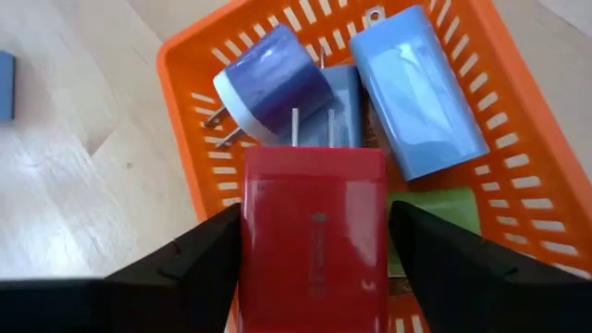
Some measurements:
1. Which is closest to the pincers, the orange basket at (529, 183) or the red plug block at (313, 289)?
the red plug block
